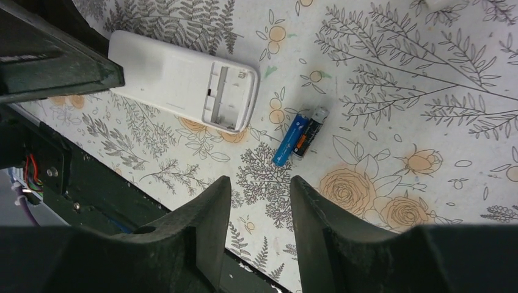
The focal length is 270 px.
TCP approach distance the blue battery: 54 mm
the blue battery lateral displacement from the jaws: 28 mm right
